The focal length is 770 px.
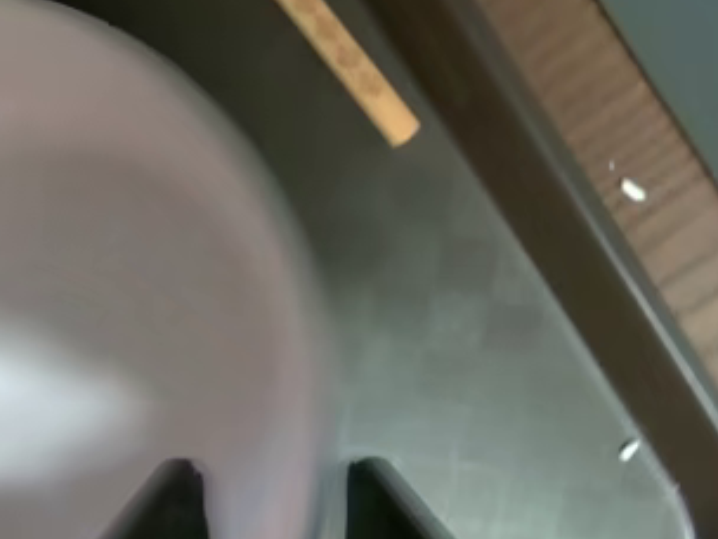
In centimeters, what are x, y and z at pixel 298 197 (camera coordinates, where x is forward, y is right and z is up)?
(16.1, -1.3, 1.5)

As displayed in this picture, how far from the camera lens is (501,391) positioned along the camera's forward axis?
0.173 meters

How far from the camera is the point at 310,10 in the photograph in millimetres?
156

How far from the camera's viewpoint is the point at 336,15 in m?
0.157

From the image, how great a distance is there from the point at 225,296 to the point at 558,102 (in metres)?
0.082

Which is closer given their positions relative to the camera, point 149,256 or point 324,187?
point 149,256

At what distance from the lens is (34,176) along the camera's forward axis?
12.9 cm

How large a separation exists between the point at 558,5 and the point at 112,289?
0.109 metres

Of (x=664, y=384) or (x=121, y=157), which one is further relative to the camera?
(x=664, y=384)

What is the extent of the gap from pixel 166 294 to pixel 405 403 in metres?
0.061

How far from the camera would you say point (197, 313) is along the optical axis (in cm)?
13.8

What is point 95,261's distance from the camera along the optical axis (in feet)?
0.439

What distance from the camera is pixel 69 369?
0.447 feet

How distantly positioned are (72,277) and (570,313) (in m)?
0.104

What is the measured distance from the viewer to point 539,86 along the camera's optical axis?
0.542ft

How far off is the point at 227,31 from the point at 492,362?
0.296 ft

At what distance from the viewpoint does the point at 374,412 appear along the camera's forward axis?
6.67 inches

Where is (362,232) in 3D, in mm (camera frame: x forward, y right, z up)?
(164, 0, 8)

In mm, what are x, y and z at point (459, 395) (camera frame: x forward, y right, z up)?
(172, 21, -27)

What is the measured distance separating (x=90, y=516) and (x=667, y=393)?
0.119 m

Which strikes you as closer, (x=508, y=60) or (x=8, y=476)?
(x=8, y=476)
